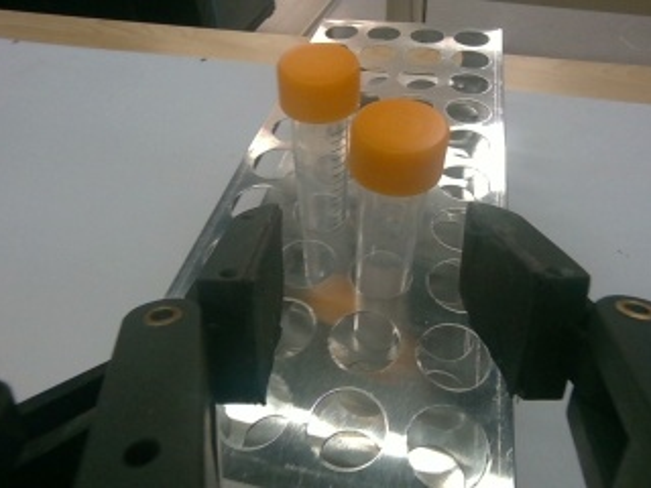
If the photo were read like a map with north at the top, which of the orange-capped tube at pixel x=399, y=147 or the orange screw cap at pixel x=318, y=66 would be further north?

The orange screw cap.

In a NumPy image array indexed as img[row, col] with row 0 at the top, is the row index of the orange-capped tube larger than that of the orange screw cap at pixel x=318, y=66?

Yes.

